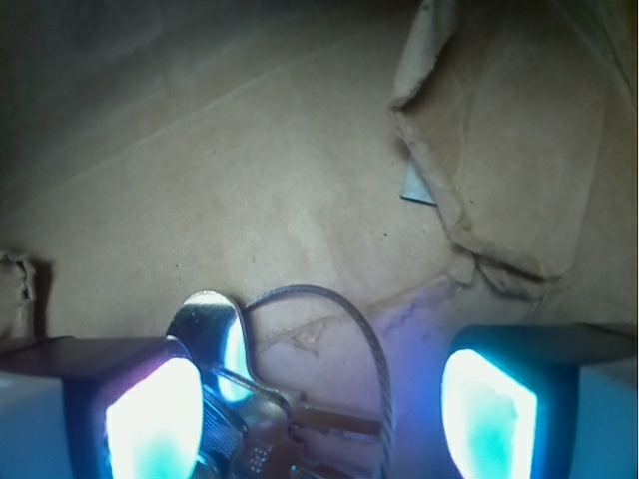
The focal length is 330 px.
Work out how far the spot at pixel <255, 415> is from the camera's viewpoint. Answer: 2.6 inches, roughly.
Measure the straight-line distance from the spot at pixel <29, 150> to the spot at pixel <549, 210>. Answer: Roughly 5.1 inches in a straight line.
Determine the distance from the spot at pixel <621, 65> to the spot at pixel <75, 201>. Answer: 5.5 inches
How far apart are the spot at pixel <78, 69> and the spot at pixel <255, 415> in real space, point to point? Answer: Best guess: 3.8 inches.
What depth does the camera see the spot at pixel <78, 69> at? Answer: 3.2 inches from the camera.
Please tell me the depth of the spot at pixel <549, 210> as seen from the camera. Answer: It's 2.6 inches away.
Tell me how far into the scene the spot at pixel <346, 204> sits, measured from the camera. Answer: About 2.9 inches.
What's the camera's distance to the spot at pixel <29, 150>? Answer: I'd estimate 3.3 inches.
